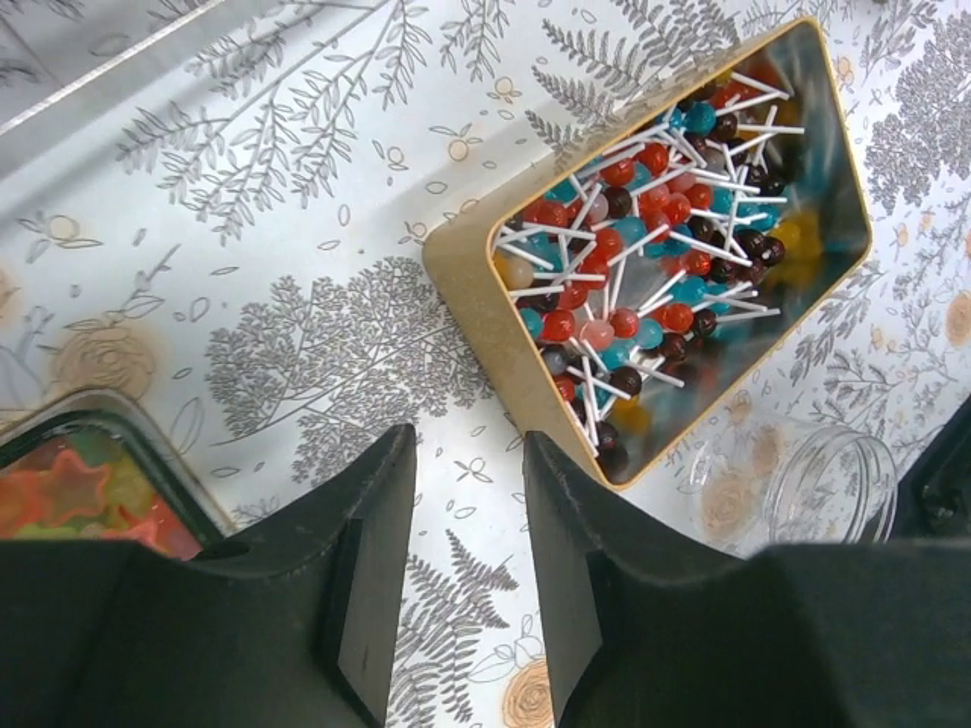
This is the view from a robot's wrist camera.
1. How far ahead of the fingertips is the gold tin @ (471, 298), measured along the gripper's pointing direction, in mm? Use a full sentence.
The gold tin @ (471, 298) lies ahead of the gripper tips, along the gripper axis, by 76 mm.
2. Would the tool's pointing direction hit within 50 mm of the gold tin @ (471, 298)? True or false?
True.
